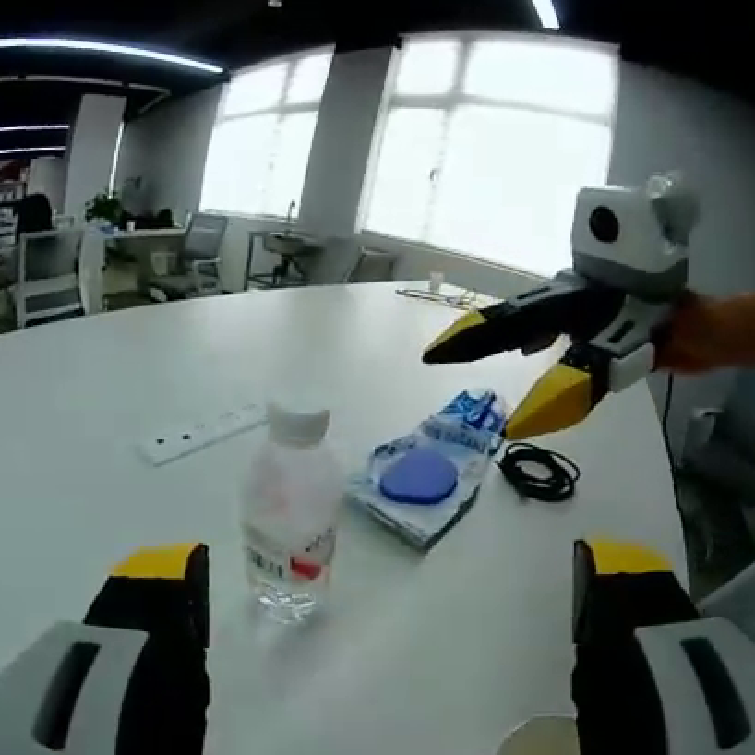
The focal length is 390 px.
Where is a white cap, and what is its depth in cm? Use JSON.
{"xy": [296, 427], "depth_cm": 18.2}
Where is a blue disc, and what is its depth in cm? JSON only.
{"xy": [423, 477], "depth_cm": 42.3}
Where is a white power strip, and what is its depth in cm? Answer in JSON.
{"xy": [181, 440], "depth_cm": 40.7}
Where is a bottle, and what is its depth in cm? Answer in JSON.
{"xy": [292, 499], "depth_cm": 19.1}
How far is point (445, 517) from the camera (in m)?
0.369
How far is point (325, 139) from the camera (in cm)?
283.3
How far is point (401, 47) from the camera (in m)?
2.328
